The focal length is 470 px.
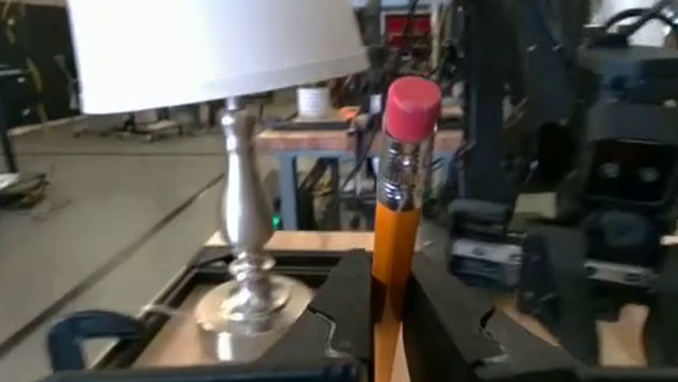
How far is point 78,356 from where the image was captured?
48.7cm

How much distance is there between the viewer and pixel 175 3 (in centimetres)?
33.1

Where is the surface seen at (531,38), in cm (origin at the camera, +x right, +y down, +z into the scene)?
(17.2, -13.7, 41.0)

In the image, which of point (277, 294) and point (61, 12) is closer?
point (277, 294)

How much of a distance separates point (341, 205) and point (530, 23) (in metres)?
2.223

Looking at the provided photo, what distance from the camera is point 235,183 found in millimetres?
466

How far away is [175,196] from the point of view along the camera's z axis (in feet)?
12.127

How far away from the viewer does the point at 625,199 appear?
0.261m

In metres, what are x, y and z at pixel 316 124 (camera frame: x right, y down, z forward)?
(-0.083, -0.251, 1.780)

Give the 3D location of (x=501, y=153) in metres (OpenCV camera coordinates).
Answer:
(0.189, -0.044, 0.537)

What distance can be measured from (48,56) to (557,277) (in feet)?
16.092

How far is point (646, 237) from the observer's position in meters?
0.255

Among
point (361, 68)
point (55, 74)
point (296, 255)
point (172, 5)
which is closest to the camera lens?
point (172, 5)

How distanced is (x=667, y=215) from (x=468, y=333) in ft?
0.833

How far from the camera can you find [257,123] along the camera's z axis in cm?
46.5

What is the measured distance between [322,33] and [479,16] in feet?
0.715

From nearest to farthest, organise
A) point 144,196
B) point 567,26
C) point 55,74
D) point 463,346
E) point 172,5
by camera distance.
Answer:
point 463,346 < point 172,5 < point 567,26 < point 144,196 < point 55,74

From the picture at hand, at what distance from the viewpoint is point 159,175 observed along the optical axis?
14.028 ft

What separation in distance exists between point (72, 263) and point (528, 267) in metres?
2.897

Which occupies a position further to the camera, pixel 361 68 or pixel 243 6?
pixel 361 68

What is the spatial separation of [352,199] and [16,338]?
166.1 centimetres

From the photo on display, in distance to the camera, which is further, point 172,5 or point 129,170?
point 129,170

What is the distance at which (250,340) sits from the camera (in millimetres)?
469
